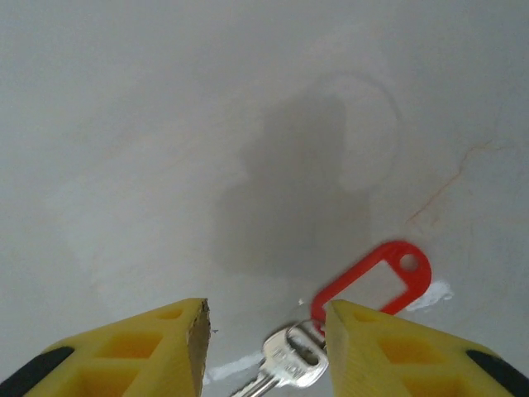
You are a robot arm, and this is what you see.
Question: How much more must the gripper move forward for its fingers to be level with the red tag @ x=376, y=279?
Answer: About 2.6 centimetres

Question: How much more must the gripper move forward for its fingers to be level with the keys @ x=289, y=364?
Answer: About 1.9 centimetres

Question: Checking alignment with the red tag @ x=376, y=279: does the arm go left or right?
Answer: Right

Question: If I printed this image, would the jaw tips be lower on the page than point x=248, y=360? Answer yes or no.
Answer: No

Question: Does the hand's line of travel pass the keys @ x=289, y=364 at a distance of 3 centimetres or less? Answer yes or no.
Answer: No

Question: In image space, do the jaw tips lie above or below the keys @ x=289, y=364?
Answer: Above

